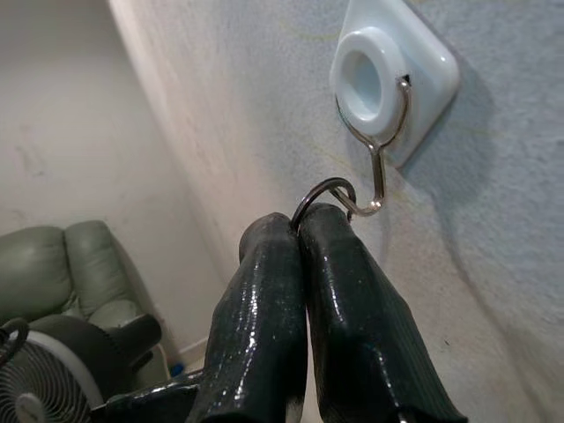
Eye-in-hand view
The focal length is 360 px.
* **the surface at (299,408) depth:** 6 cm
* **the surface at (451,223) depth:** 11 cm
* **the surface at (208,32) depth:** 29 cm
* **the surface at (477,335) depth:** 12 cm
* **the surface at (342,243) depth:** 8 cm
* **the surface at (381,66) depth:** 10 cm
